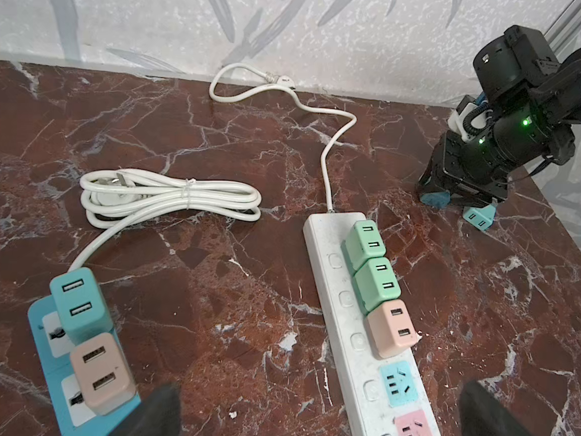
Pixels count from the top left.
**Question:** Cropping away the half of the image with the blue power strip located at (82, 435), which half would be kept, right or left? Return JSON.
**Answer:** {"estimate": "right"}

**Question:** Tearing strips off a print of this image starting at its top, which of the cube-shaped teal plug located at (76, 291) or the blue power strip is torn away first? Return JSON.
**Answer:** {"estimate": "the cube-shaped teal plug"}

